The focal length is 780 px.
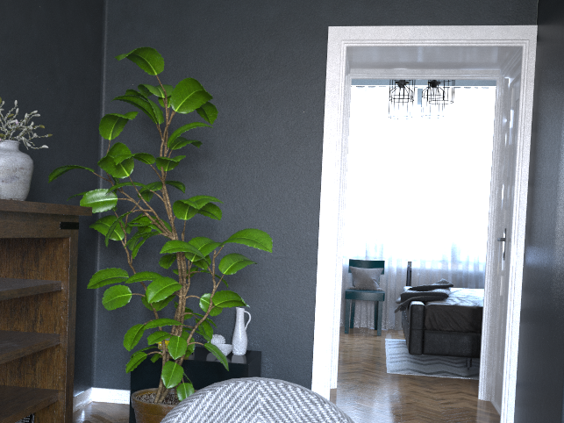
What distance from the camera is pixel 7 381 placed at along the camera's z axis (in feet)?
10.9

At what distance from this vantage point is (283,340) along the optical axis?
15.0 feet

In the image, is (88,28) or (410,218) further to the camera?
(410,218)

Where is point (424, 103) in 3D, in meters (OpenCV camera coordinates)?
(1.61, -1.21, 9.03)

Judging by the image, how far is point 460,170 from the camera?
895 centimetres

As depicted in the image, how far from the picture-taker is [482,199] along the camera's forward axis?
887 cm

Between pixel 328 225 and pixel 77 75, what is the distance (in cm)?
165

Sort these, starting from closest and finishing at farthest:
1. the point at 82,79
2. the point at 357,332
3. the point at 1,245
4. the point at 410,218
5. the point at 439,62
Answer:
the point at 1,245 → the point at 82,79 → the point at 439,62 → the point at 357,332 → the point at 410,218

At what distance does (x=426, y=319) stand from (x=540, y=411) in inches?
102

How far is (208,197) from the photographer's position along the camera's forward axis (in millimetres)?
3641

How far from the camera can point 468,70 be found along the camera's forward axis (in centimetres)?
539

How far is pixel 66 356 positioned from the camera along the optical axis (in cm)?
323

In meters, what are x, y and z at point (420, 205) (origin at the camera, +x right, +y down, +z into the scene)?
(1.57, -0.06, 8.99)

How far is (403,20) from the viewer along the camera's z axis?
14.9ft

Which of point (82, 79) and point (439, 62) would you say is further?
point (439, 62)

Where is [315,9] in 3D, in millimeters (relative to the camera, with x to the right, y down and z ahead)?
(189, -1164, 4610)

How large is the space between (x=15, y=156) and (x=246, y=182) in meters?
1.90

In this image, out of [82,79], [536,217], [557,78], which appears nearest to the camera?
[557,78]

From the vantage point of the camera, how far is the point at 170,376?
3.35 meters

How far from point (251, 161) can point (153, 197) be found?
0.63 meters

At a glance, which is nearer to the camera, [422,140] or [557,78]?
[557,78]

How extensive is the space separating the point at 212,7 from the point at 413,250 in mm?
5000

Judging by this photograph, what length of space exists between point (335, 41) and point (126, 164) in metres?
1.64
